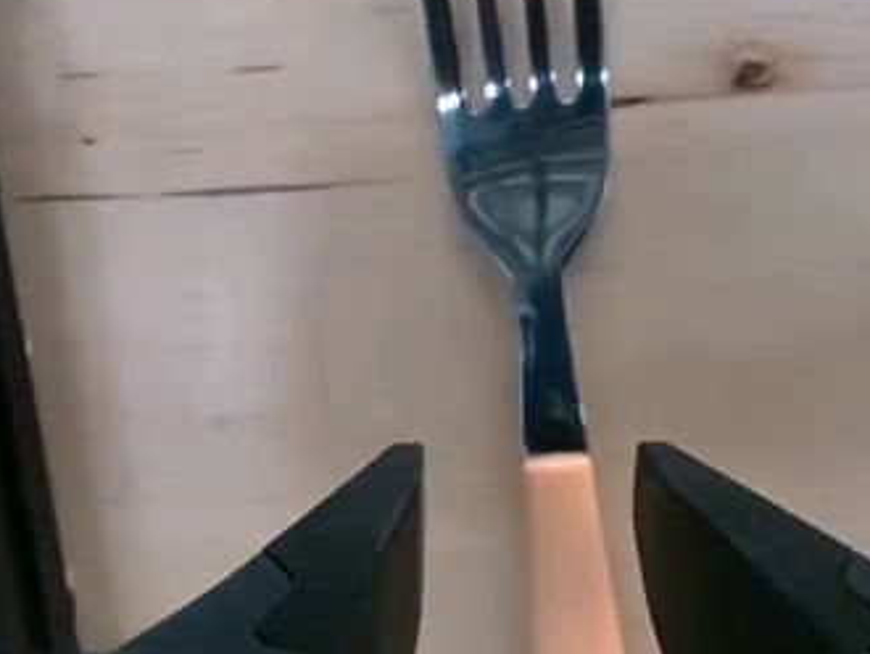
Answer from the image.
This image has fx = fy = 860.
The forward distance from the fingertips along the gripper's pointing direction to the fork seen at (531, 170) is 2.4 cm.
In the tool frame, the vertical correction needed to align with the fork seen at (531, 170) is 3.6 cm up.
